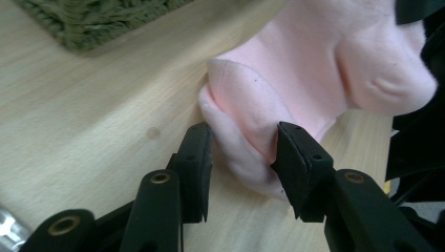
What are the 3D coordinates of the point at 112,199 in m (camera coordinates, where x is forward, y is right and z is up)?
(0.089, -0.043, -0.028)

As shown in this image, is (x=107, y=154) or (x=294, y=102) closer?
(x=107, y=154)

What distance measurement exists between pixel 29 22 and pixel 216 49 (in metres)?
0.093

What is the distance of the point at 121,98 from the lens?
10.5 centimetres

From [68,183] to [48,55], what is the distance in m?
0.056

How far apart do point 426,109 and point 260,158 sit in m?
0.346

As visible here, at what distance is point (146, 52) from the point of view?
0.394 feet

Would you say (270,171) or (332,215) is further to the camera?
(270,171)

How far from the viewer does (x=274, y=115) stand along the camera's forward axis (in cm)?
9.7

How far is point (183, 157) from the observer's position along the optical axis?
72mm

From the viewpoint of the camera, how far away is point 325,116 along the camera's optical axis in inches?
5.57

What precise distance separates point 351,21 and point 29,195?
0.146 meters

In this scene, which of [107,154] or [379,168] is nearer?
[107,154]

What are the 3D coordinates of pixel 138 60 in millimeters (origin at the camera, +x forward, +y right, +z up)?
(116, -43, 34)

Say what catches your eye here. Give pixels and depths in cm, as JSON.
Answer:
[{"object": "pink sock", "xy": [315, 63], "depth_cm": 12.7}]

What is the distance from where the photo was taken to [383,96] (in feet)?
0.374

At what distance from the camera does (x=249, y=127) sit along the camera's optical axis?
0.095m

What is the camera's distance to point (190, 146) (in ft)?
0.258
